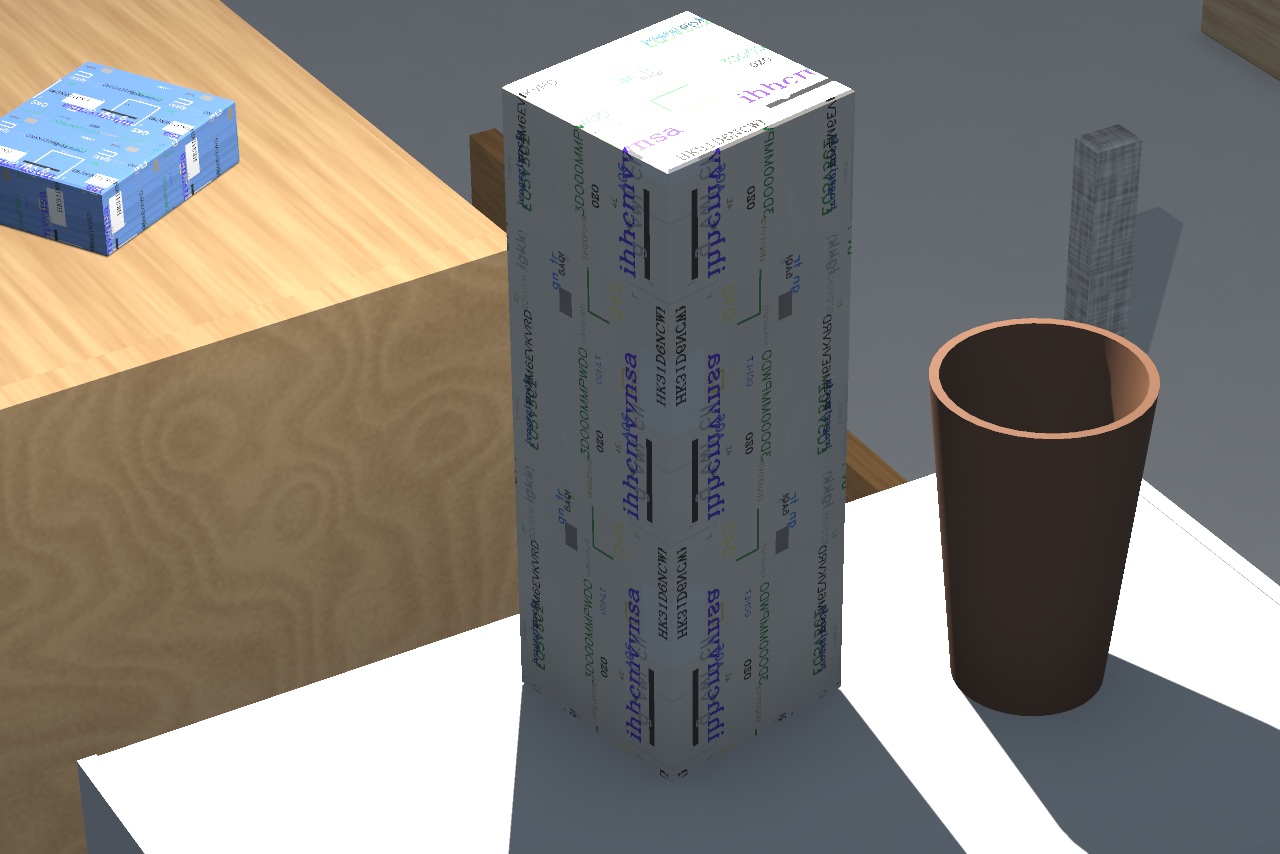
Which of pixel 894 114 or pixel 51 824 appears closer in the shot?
pixel 51 824

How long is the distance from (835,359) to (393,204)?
0.46 metres

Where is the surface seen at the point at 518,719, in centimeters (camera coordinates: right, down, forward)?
(-3.7, 9.0, 111.5)

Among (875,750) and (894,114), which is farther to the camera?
(894,114)

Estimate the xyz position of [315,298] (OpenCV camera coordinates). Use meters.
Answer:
(-0.127, -0.050, 1.422)

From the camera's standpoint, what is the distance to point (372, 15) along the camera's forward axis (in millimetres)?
4520

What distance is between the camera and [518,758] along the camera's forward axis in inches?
43.26

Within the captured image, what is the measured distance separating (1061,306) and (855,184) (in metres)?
0.34

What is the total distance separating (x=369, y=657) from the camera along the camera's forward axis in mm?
1513

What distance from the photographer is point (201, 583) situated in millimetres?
1446

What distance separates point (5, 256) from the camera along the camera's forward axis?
57.20 inches

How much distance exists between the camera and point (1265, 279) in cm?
395.0

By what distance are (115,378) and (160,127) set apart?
0.15 metres

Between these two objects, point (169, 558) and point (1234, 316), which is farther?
point (1234, 316)

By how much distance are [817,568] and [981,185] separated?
10.094ft

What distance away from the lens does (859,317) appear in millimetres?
3891

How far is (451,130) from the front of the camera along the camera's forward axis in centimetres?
426.0
